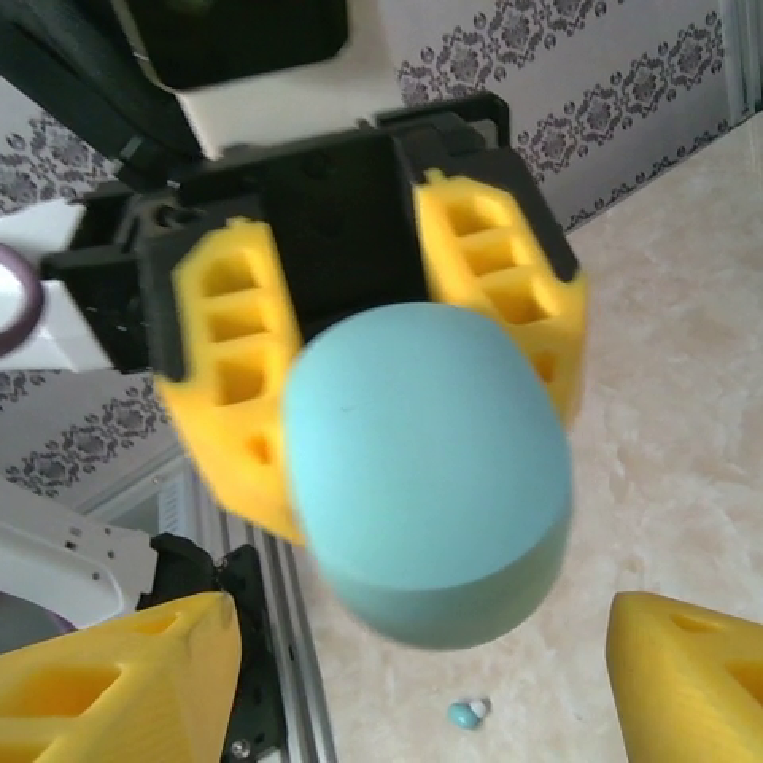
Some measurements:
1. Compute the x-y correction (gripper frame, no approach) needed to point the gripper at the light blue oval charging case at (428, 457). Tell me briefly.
0.0 centimeters to the right and 2.8 centimeters up, roughly.
